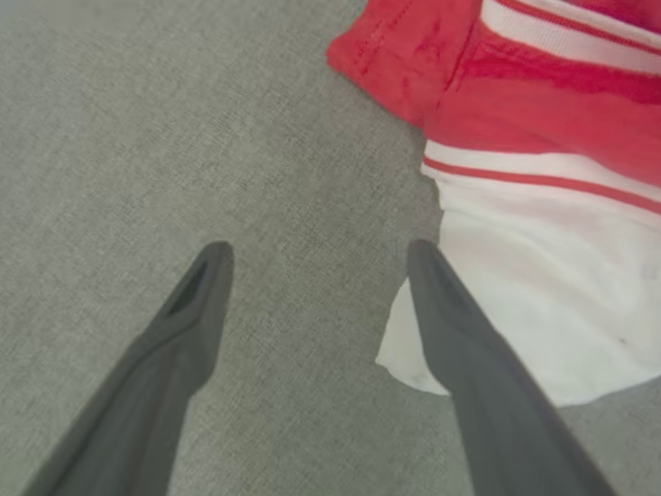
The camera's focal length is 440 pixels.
Between pixel (228, 472) and pixel (537, 88), what's closest to the camera?

That's pixel (537, 88).

please estimate depth for pixel (4, 419)

That's 19.9 cm.

Measure pixel (72, 39) to pixel (228, 472), straight line.

Straight line: 21.4 cm.

the depth at pixel (17, 474)?

Maybe 19.6 cm.

